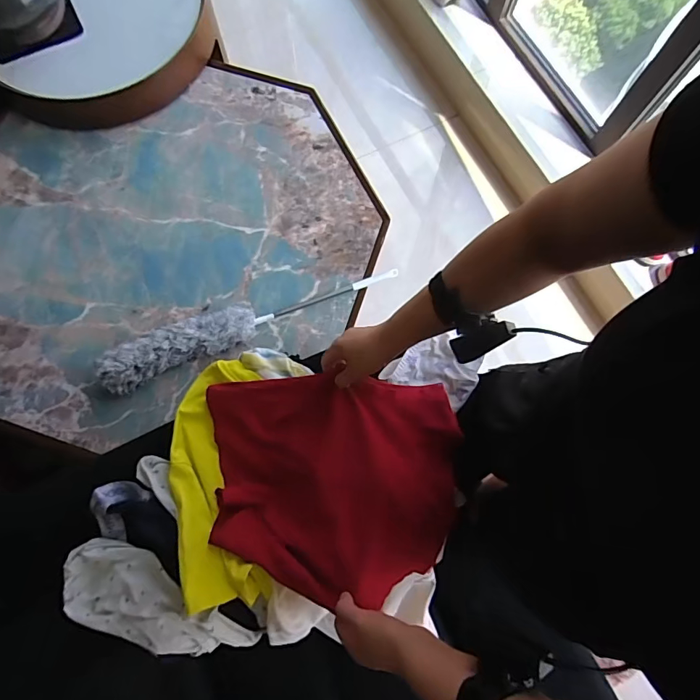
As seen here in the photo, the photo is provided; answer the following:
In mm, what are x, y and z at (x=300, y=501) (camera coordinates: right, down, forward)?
(-70, 213, 621)

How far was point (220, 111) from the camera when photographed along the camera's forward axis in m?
1.28

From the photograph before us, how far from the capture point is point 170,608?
60.9cm

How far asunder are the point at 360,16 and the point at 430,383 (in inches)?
79.64

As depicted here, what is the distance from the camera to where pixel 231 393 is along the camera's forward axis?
2.209ft

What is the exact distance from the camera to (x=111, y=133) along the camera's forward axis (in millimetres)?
1260

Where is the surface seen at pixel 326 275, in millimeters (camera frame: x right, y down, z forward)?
(-62, -197, 1161)

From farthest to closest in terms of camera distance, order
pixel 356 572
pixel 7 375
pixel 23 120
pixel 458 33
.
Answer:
1. pixel 458 33
2. pixel 23 120
3. pixel 7 375
4. pixel 356 572

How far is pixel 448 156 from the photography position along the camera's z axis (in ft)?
5.61

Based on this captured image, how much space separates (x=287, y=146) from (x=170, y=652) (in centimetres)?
118.2

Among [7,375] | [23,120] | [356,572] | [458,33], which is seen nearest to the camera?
[356,572]

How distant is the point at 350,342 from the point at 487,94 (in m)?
1.43

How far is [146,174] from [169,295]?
353 millimetres

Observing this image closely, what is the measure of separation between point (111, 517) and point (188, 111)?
1120 mm

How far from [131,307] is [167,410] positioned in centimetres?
29.5

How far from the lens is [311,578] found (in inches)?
22.53

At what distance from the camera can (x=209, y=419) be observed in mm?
682

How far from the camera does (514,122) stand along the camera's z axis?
1.56 metres

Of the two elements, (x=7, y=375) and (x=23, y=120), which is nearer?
(x=7, y=375)

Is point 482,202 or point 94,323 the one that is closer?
point 94,323

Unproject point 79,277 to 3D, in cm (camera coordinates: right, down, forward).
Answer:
(-70.6, -18.8, 115.5)

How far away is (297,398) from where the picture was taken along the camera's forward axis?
654 mm

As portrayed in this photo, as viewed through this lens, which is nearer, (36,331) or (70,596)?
(70,596)
